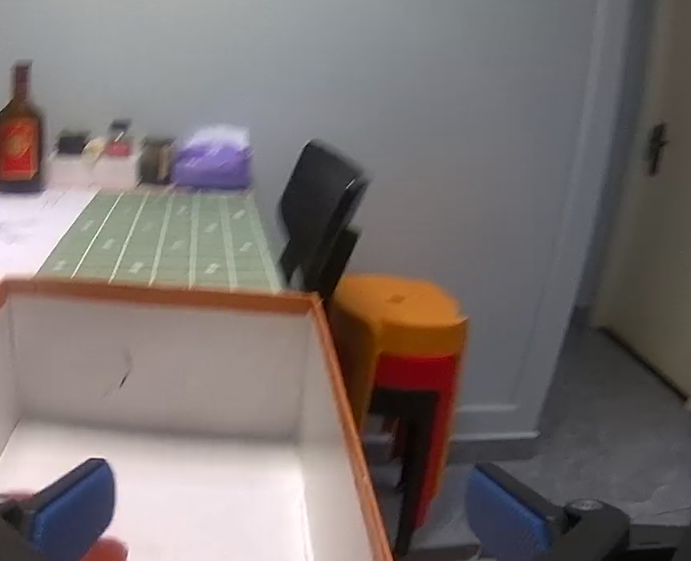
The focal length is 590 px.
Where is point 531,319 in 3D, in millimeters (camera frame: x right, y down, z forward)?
(501, 100, 1564)

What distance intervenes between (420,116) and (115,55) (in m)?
0.66

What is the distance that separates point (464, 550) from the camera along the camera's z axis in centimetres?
133.6

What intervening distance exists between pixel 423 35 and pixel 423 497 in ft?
3.34

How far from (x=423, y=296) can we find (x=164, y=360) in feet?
2.94

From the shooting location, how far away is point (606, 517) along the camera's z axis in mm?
86

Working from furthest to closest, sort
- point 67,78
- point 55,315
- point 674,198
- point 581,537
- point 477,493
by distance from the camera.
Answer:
point 674,198 → point 67,78 → point 55,315 → point 477,493 → point 581,537

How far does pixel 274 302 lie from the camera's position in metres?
0.39

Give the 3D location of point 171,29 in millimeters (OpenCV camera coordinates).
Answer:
(-342, -516, 1114)

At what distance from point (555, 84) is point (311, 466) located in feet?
4.14

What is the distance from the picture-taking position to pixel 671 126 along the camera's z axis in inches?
94.68

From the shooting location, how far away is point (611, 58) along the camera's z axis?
133.1 cm

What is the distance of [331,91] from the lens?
1.24 meters

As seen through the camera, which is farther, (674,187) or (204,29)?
(674,187)

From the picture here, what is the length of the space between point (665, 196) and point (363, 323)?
6.614 ft

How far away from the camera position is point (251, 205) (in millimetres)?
1084

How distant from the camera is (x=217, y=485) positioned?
14.57 inches

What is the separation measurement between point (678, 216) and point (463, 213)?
1534 millimetres

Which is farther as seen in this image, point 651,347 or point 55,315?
point 651,347

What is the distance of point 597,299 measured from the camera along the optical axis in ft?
9.46

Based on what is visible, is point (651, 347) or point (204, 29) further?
point (651, 347)

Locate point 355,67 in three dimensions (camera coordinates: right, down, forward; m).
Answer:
(0.028, -0.453, 1.230)

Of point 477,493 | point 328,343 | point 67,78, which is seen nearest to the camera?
point 477,493
